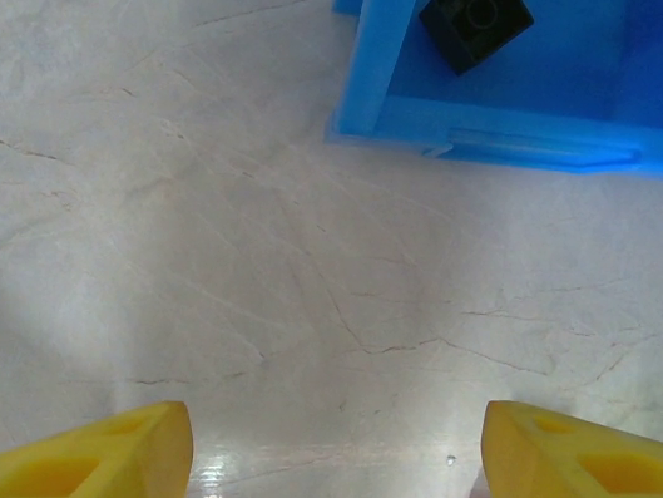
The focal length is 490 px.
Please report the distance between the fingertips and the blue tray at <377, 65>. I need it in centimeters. 9.7 cm
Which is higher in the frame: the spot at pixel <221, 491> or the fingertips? the fingertips
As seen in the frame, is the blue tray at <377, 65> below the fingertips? no
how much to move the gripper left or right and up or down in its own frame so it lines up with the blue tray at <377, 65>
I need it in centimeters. 1.2 cm to the right, 5.6 cm up
